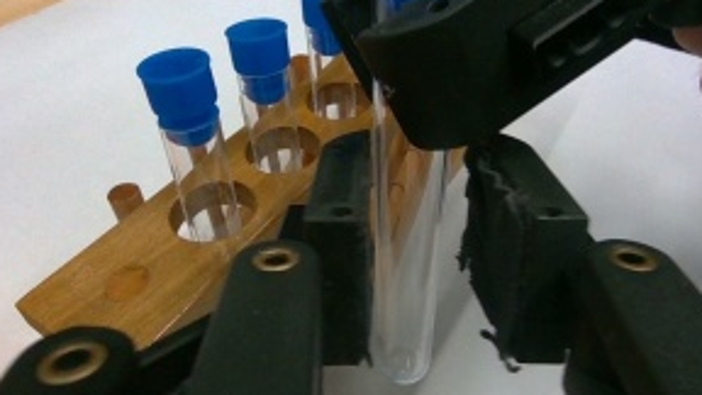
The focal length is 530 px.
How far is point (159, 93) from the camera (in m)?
0.12
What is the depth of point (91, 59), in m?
0.36
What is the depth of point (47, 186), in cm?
26.7
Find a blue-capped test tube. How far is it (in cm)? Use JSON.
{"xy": [174, 71], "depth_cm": 11.8}
